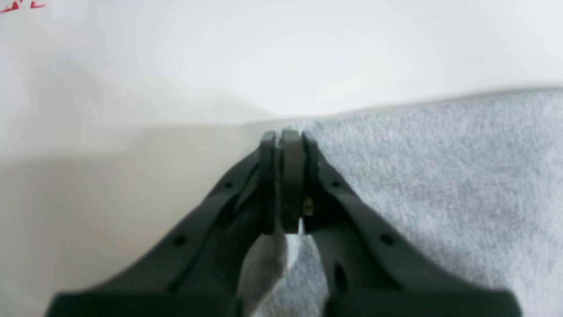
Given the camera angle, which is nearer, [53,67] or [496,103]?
[53,67]

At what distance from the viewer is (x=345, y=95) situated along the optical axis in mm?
125

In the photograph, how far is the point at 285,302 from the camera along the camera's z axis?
0.111 m

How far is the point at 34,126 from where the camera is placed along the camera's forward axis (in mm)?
100

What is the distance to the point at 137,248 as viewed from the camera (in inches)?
4.24

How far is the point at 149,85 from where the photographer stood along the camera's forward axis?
107 mm

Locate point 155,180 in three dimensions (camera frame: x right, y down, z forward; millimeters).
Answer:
(-59, 9, 109)

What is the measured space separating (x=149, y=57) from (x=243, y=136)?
0.178 ft

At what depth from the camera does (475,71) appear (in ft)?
0.452

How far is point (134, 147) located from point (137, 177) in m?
0.014

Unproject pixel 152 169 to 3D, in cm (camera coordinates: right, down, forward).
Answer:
(-6.1, 0.4, 10.8)

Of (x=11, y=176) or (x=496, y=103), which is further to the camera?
(x=496, y=103)

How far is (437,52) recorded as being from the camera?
0.440 ft

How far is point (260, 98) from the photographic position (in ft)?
0.382

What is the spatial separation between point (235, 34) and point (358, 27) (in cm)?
6.4

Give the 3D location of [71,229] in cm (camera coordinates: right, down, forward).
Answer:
(-9.4, 3.0, 10.3)

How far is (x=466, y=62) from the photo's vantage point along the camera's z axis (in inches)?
5.38

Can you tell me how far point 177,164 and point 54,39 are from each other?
0.074 meters

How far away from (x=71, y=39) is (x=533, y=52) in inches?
9.90
